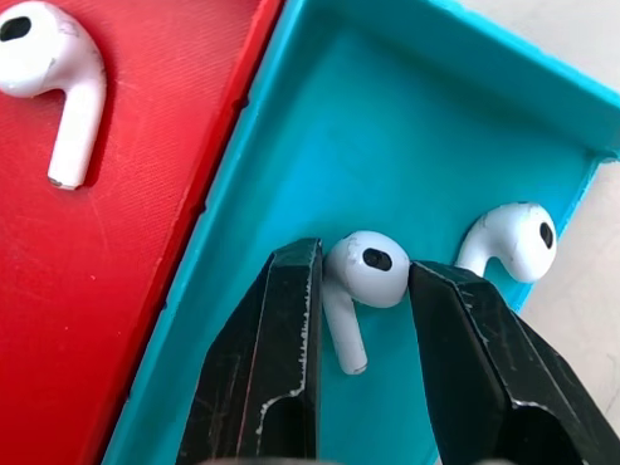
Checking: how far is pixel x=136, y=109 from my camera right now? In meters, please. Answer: ~0.097 m.
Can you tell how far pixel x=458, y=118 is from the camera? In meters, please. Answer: ~0.102 m.
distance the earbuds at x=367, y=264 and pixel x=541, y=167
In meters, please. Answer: ~0.046 m.
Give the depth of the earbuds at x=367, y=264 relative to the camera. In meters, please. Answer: ~0.094 m.
